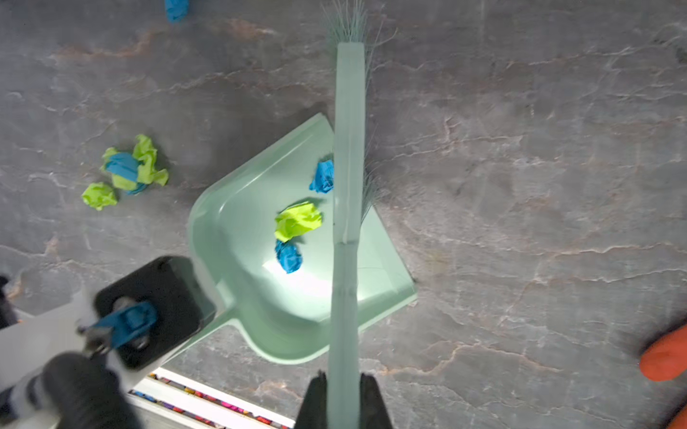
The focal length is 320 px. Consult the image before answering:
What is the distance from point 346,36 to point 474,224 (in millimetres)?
150

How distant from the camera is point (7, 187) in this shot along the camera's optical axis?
0.938ft

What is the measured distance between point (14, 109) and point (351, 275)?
0.333 meters

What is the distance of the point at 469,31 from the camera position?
20.1cm

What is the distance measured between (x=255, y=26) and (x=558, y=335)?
30.5cm

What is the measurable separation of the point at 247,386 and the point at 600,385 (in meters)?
0.297

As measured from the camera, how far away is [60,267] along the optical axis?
302 millimetres

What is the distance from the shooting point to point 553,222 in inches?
8.84

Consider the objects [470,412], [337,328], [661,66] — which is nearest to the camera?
[337,328]

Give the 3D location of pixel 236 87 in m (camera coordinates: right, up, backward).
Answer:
(-0.077, 0.086, -0.231)

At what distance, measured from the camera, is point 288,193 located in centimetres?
24.7

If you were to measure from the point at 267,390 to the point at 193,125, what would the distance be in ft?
0.759

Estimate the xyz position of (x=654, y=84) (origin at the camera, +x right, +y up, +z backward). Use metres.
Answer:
(0.186, 0.073, -0.195)

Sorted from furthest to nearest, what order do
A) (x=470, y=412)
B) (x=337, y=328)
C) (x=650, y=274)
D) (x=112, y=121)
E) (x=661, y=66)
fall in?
1. (x=470, y=412)
2. (x=112, y=121)
3. (x=650, y=274)
4. (x=661, y=66)
5. (x=337, y=328)

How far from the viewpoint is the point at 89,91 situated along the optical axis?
248 millimetres

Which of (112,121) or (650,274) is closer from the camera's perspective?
(650,274)

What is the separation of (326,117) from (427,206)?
93mm

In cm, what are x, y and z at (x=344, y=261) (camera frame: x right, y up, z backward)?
(0.0, -1.4, -10.4)

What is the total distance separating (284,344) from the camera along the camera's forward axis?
0.254 meters

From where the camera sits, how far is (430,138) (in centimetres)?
22.1

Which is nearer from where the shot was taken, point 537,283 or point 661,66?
point 661,66

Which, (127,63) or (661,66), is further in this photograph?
(127,63)

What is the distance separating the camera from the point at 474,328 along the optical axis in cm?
25.5
